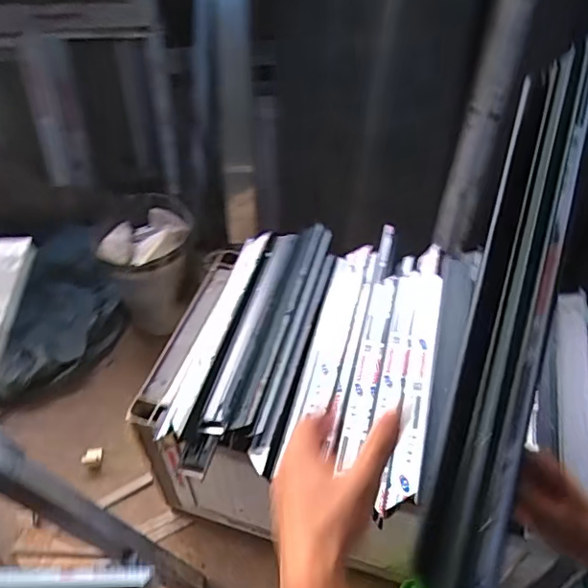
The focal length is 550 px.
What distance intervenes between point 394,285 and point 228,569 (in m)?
0.79

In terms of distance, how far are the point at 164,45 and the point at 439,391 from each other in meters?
1.20

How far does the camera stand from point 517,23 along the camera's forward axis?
1332 mm

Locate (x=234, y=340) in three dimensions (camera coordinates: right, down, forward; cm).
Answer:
(-12.2, 9.5, 111.9)

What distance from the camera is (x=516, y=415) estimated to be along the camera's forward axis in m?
0.46

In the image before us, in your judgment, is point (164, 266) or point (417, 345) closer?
point (417, 345)

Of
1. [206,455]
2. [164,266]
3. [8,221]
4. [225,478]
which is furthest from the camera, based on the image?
[8,221]

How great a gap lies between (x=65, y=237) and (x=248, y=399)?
2.909 feet

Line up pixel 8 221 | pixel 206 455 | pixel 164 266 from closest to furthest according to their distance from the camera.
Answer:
pixel 206 455 → pixel 164 266 → pixel 8 221

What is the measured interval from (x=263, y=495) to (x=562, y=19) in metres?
1.31

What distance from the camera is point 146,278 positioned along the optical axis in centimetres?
150.8

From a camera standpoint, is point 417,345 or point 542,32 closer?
point 417,345

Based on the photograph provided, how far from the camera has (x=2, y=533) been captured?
127.5cm

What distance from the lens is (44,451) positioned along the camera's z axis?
146.3cm

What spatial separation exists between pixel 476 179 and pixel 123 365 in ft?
3.91

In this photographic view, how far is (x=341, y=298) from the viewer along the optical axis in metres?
1.24

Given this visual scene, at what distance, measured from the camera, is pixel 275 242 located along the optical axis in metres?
1.33

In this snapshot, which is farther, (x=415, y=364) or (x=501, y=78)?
(x=501, y=78)

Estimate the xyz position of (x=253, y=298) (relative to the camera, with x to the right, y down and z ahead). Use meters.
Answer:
(-0.089, 0.013, 1.196)

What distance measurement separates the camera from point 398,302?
1197 millimetres

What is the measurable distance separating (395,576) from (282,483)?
100.9 cm

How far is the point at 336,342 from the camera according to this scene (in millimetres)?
1155

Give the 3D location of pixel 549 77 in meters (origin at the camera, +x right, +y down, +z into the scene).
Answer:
(0.254, -0.215, 0.579)
